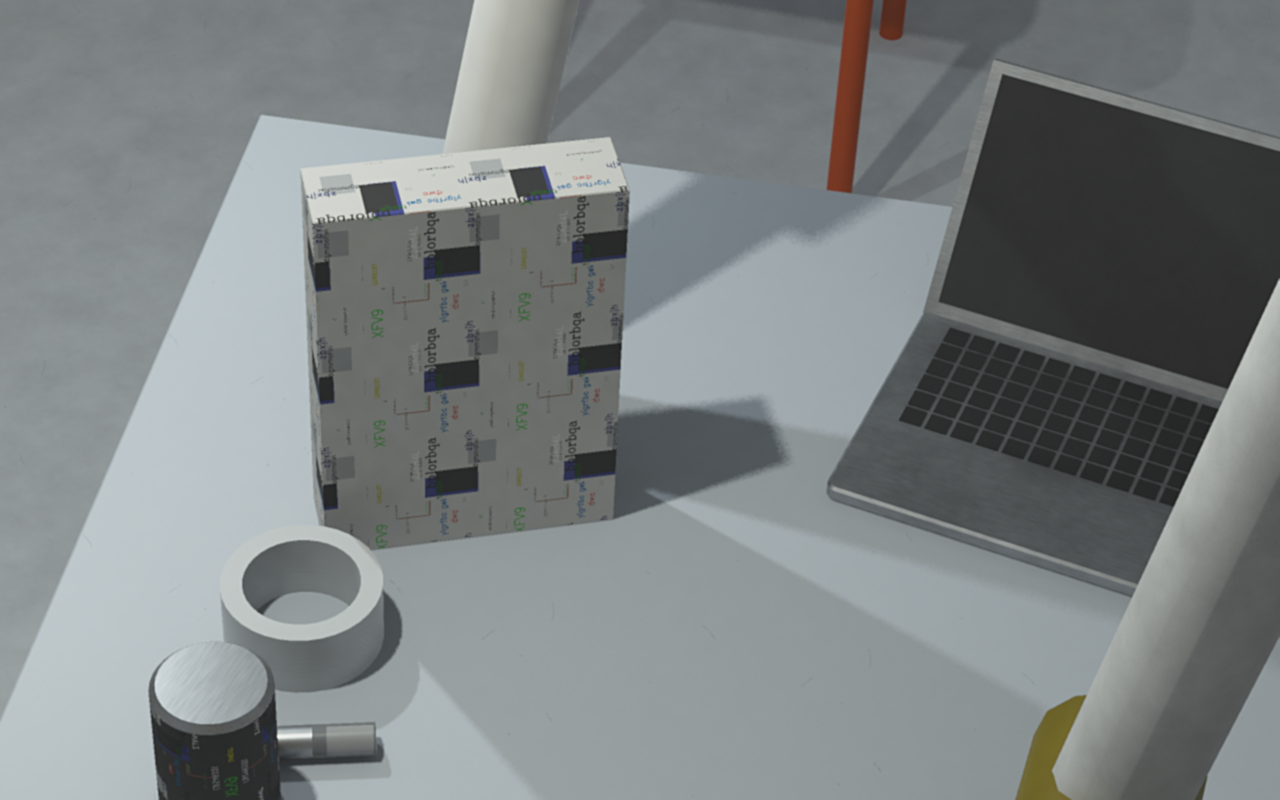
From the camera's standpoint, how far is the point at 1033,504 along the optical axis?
2073 millimetres

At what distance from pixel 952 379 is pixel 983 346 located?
1.78 inches

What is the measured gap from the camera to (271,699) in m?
1.785

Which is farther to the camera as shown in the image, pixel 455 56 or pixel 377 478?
pixel 455 56

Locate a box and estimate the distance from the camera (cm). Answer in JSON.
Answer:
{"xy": [465, 340], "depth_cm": 192.4}

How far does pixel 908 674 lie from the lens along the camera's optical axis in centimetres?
196.7

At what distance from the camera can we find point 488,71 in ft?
6.523

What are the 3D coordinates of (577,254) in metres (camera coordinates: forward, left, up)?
(1.898, 0.039, 0.091)

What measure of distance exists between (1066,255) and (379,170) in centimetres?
56.3

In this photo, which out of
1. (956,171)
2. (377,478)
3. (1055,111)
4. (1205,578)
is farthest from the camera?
(956,171)

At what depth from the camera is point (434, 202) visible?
1854 mm

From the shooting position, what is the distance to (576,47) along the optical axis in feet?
11.575

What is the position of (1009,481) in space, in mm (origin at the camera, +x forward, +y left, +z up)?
(2090, -255, -56)

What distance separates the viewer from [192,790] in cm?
179.8

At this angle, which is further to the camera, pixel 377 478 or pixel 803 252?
pixel 803 252

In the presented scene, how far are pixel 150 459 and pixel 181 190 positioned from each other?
4.104 feet

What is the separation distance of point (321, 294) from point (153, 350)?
1.263m

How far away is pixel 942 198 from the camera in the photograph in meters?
3.345
